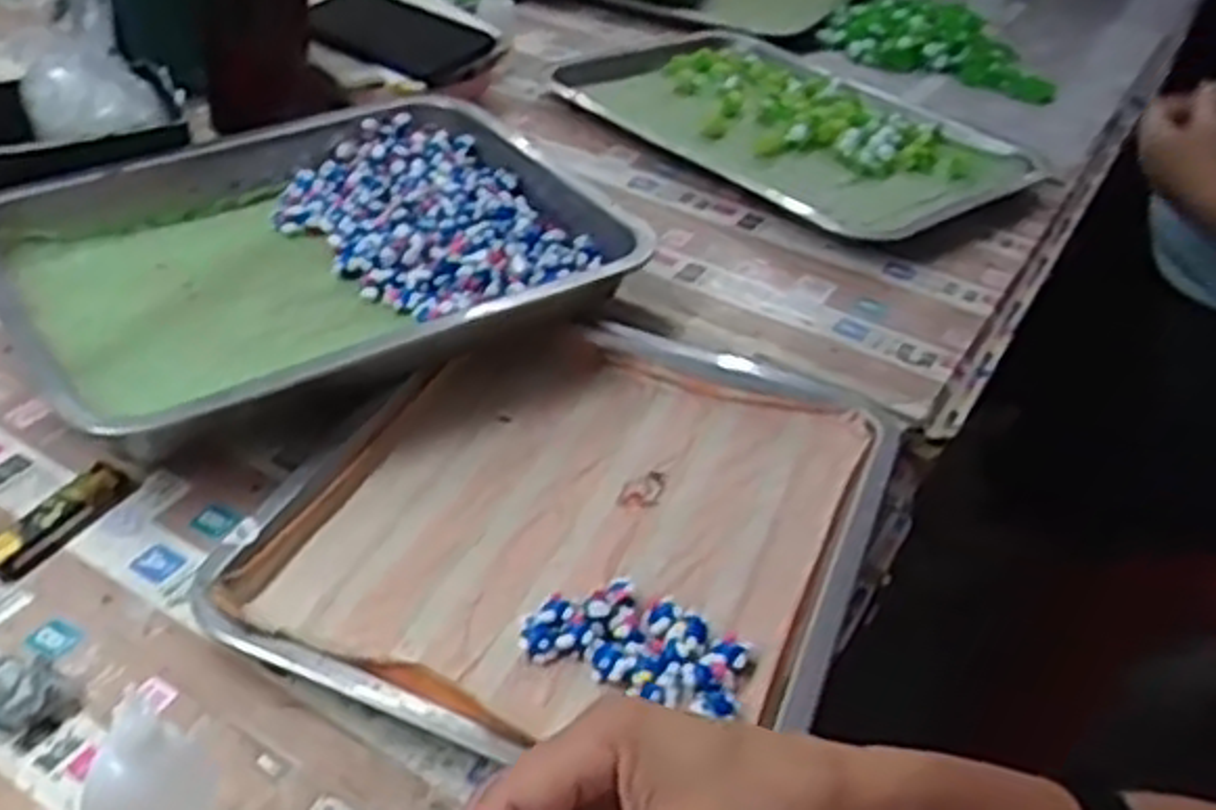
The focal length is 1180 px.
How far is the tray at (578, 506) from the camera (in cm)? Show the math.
Edge pixels: (201, 564), (862, 564)
True size ≈ 32.5 cm
Size in the image = 862 − 201 = 661 px
Distance = focal length × true size / size in the image = 1180 × 32.5 / 661 = 58.0 cm
